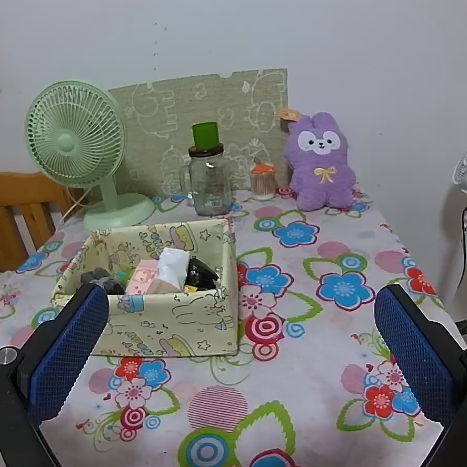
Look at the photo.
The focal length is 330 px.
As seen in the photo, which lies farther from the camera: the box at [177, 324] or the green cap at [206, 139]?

the green cap

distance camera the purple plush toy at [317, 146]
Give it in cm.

roughly 64.5cm

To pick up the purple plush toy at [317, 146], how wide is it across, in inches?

roughly 4.6in

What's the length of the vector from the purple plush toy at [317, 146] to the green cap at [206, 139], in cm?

roughly 22.4cm

